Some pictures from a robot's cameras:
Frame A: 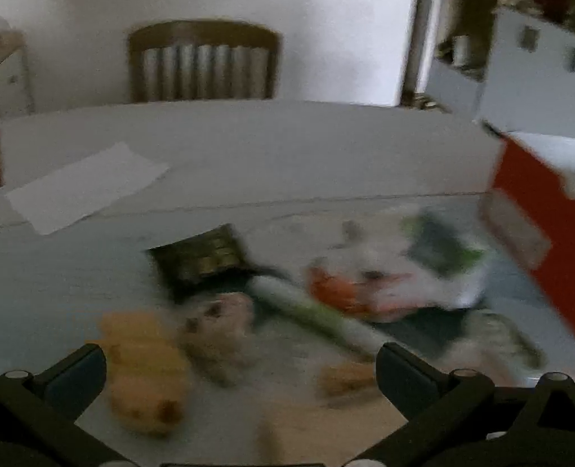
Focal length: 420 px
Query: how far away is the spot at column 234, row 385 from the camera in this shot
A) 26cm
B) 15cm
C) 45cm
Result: A
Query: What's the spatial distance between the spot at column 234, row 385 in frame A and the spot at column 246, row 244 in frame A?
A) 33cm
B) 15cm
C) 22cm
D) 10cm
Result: B
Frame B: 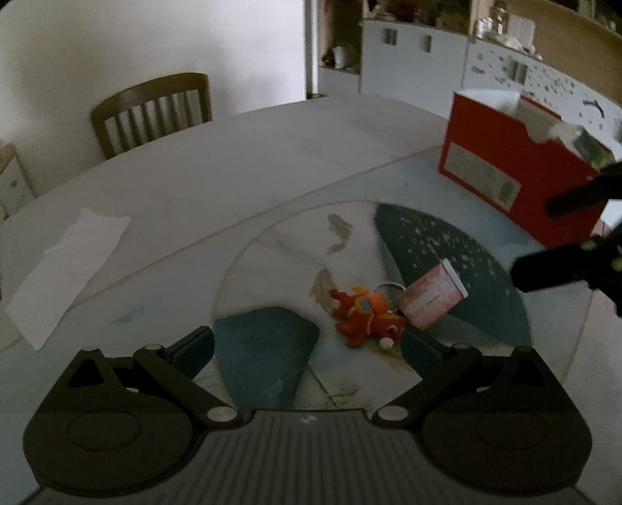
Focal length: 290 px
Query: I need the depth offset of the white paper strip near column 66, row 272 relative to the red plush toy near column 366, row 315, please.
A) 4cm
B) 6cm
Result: A
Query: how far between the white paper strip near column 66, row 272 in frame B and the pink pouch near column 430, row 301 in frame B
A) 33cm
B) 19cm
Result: A
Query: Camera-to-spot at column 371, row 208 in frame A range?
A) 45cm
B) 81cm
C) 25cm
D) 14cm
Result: A
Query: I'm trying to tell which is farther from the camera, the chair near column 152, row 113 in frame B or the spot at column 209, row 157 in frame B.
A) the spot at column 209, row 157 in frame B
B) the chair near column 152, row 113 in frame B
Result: B
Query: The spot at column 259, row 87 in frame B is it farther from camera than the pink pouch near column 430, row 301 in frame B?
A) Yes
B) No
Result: A
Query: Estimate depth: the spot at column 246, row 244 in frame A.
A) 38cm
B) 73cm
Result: A
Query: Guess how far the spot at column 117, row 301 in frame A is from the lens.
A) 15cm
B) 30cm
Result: B
